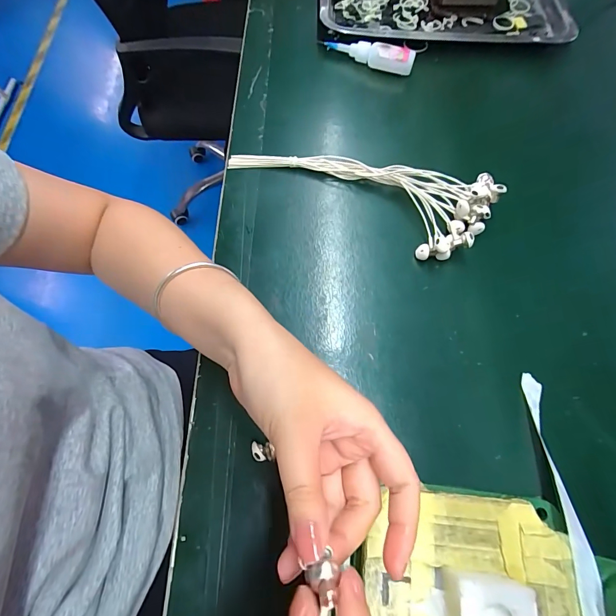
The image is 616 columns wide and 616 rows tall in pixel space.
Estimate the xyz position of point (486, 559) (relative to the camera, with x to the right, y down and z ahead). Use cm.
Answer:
(11.4, 16.1, 22.3)

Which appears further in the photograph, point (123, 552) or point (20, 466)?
point (123, 552)

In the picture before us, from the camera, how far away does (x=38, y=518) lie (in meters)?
0.248

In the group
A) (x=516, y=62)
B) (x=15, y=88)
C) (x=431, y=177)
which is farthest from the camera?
(x=15, y=88)

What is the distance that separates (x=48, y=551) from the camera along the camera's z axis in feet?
0.804

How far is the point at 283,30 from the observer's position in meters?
0.487

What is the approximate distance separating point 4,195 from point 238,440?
0.758ft

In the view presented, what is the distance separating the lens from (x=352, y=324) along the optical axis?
1.053ft

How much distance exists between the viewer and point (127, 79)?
0.714 m

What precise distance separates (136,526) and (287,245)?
0.296 m

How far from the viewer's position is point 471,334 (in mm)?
319

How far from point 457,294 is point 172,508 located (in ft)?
1.167

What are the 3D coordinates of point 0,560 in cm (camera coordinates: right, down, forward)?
(-16.0, 13.1, 18.1)

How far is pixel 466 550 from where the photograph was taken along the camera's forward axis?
22.5 centimetres

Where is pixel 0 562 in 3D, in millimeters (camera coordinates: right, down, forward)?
(-161, 133, 182)

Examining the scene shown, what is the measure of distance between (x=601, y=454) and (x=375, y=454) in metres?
0.224

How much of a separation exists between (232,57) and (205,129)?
0.231 metres

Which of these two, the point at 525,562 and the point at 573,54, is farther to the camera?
the point at 573,54

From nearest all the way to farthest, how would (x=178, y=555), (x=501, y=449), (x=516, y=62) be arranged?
(x=178, y=555), (x=501, y=449), (x=516, y=62)

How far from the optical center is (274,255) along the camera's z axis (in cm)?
35.0

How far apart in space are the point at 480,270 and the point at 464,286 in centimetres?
2.6

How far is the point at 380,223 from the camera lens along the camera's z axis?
0.366 metres
